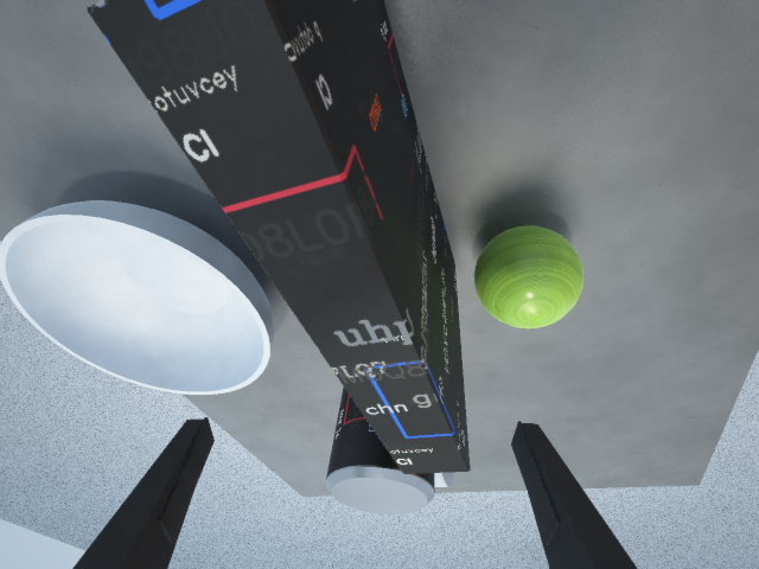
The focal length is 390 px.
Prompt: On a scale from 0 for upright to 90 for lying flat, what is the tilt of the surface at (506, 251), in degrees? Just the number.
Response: 13

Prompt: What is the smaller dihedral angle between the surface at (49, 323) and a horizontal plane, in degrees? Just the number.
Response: 86

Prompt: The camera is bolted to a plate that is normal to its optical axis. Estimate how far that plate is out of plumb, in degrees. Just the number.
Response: 47

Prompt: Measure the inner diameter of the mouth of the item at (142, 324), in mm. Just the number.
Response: 161

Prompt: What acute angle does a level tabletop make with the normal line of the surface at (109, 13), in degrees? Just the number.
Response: 90

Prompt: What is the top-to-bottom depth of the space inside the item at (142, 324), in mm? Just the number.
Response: 47

